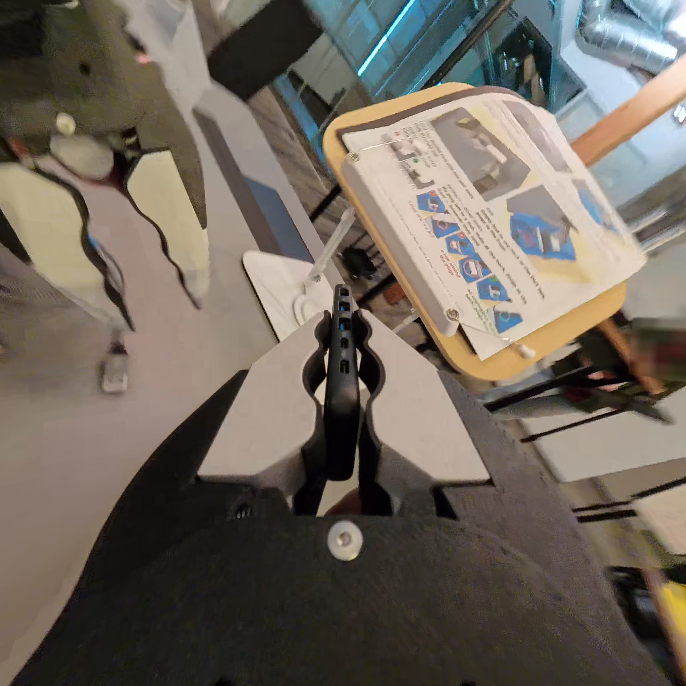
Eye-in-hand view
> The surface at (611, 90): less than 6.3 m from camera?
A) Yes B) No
A)
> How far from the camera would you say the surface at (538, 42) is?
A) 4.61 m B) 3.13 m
B)
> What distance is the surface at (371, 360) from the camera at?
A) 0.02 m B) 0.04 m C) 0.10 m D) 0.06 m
C)
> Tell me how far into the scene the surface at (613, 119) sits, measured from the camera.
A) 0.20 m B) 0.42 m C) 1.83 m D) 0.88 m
C)
